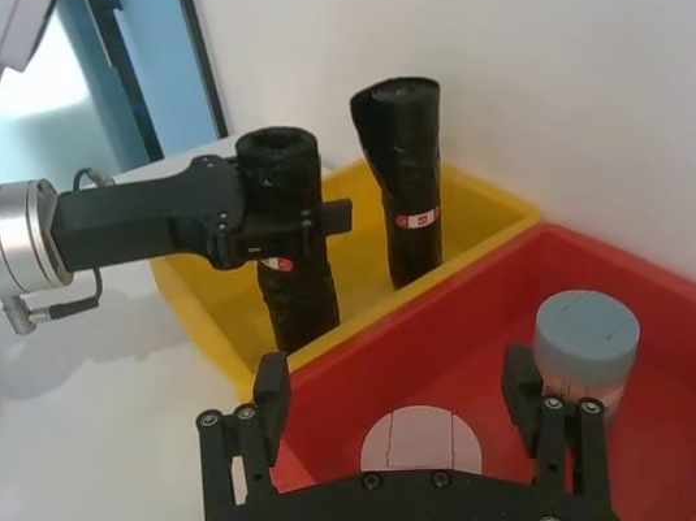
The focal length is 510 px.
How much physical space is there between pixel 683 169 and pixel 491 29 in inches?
6.17

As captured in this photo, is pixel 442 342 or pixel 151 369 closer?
pixel 442 342

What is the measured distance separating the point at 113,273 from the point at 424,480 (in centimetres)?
44.4

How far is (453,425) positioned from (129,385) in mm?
260

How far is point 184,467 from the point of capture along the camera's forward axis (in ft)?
1.05

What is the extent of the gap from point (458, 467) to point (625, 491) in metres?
0.12

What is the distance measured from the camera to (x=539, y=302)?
0.37 m

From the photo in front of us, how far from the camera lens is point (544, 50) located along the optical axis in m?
0.32

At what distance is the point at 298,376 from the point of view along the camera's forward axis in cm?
27.1

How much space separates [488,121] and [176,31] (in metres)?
0.78

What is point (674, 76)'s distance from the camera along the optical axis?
0.846 ft

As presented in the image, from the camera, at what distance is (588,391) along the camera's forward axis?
24.4 cm

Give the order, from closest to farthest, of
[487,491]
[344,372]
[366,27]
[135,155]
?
1. [487,491]
2. [344,372]
3. [366,27]
4. [135,155]

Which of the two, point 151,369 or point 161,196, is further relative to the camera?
point 151,369

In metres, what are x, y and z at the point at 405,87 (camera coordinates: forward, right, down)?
(0.334, 0.038, -0.114)

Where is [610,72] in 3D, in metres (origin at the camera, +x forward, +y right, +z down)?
(0.286, 0.153, -0.110)

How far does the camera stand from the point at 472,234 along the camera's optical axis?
417 millimetres

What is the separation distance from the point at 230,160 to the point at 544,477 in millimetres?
253

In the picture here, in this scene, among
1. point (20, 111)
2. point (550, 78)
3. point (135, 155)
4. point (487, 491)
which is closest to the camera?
point (487, 491)

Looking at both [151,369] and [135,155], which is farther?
[135,155]

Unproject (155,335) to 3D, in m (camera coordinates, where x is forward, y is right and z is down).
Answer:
(0.413, -0.152, 0.060)

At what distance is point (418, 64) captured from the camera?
0.42 m

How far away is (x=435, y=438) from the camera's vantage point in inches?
8.42
